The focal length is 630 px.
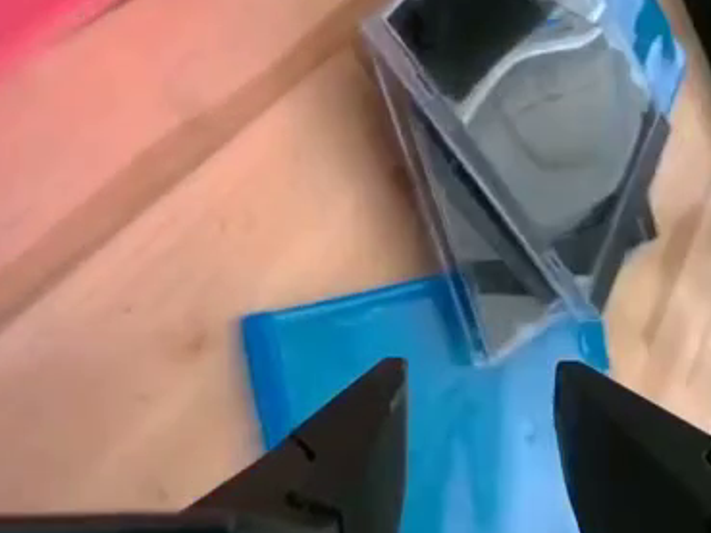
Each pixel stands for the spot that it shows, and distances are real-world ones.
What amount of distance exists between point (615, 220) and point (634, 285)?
68mm

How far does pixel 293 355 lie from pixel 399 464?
0.397 feet

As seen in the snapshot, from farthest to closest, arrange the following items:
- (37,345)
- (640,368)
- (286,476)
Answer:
(640,368) > (37,345) > (286,476)

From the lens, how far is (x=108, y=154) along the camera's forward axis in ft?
0.594

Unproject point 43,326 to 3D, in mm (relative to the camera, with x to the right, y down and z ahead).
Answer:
(-78, 15, 168)

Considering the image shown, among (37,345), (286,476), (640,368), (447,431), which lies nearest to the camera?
(286,476)

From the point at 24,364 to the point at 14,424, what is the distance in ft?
0.048

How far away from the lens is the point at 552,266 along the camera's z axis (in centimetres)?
27.4

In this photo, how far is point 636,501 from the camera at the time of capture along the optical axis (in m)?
0.071

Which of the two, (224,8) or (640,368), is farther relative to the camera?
(640,368)

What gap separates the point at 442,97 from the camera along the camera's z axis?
242 millimetres

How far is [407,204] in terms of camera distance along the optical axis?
24.6 centimetres

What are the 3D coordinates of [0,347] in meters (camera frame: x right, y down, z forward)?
(-0.086, 0.020, 0.162)

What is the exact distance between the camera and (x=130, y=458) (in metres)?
0.176

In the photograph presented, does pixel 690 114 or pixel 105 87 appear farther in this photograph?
pixel 690 114

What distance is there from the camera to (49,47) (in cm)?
17.4

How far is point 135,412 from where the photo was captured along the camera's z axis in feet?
0.586

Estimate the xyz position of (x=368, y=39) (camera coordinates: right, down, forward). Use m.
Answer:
(0.006, -0.083, 0.231)

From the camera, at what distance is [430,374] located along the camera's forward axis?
0.795ft

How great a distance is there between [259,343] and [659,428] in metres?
0.144

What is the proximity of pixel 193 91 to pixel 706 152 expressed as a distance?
376mm

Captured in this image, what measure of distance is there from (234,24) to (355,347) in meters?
0.115
